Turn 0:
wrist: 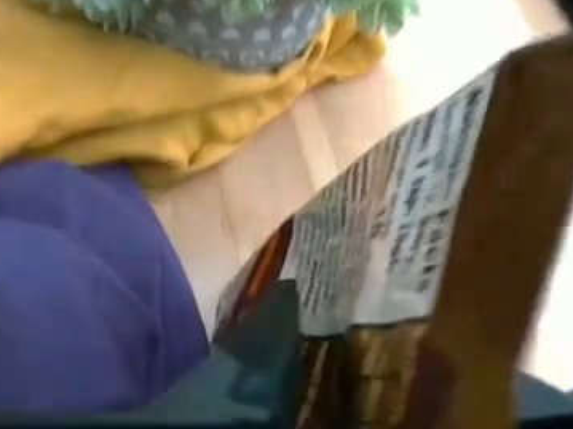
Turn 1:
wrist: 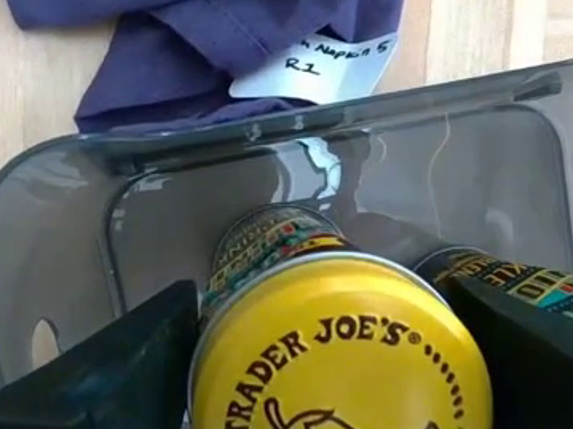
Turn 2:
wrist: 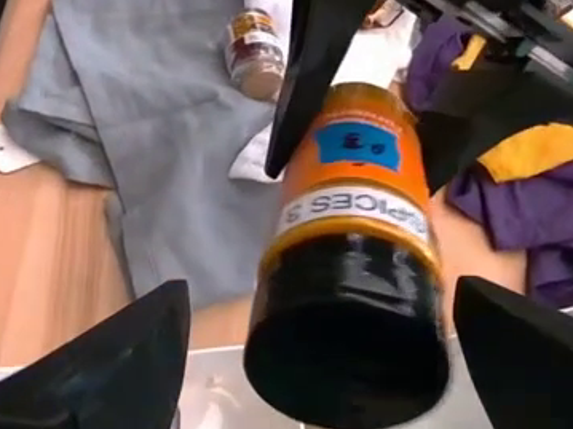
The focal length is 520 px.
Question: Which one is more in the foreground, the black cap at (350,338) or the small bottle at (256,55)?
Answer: Comparing the black cap at (350,338) and the small bottle at (256,55), the smaller distance from the camera belongs to the black cap.

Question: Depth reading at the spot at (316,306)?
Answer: The spot at (316,306) appears at a camera distance of 103 millimeters.

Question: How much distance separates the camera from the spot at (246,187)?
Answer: In camera coordinates, the spot at (246,187) has a depth of 343 millimeters.

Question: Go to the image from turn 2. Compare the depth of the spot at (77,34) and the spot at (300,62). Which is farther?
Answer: Between the spot at (300,62) and the spot at (77,34), the one that lies farther from the camera is the spot at (77,34).

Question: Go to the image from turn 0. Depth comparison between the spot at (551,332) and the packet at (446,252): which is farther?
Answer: Of the spot at (551,332) and the packet at (446,252), the more distant from the viewpoint is the spot at (551,332).

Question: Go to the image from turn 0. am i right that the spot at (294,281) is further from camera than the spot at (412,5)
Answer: No.

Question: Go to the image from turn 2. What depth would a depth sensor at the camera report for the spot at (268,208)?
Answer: The spot at (268,208) appears at a camera distance of 343 millimeters.

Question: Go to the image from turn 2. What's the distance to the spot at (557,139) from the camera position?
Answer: The z-distance from the camera to the spot at (557,139) is 415 millimeters.

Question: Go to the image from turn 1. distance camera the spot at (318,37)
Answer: The distance between the camera and the spot at (318,37) comes out to 169 millimeters.

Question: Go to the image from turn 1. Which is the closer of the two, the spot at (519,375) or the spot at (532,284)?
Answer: Depth-wise, of the spot at (519,375) and the spot at (532,284), the nearer is the spot at (519,375).

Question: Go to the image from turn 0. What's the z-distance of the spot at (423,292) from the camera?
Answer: The spot at (423,292) appears at a camera distance of 66 millimeters.

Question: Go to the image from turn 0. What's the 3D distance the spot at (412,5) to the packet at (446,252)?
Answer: The distance of the spot at (412,5) from the packet at (446,252) is about 105 millimeters.

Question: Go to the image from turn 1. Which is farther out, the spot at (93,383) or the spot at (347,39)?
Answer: For the spot at (93,383) versus the spot at (347,39), the deeper object is the spot at (347,39).

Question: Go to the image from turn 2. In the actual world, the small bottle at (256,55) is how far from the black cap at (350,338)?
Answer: The 3D distance between the small bottle at (256,55) and the black cap at (350,338) comes to 295 millimeters.

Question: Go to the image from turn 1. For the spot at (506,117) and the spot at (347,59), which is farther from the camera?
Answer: Between the spot at (347,59) and the spot at (506,117), the one that lies farther from the camera is the spot at (506,117).

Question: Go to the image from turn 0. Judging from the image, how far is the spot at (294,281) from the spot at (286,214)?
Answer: The spot at (294,281) and the spot at (286,214) are 82 millimeters apart.

